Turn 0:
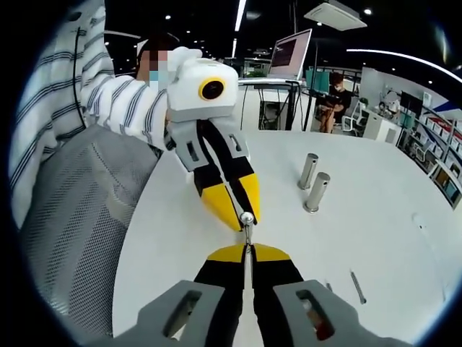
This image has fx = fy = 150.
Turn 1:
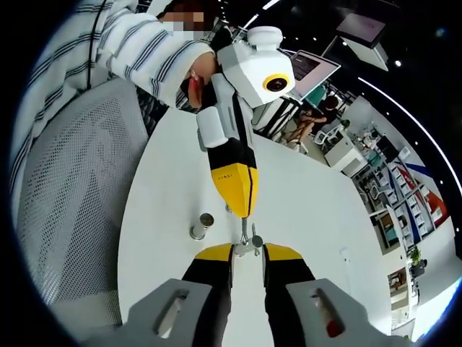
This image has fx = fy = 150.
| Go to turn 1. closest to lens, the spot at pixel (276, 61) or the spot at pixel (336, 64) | the spot at pixel (276, 61) |
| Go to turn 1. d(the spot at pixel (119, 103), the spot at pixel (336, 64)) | 69 cm |
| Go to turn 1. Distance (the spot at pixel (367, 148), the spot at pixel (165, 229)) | 477 cm |
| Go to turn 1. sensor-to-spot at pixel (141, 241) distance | 18 cm |
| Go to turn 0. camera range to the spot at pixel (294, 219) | 21 cm |
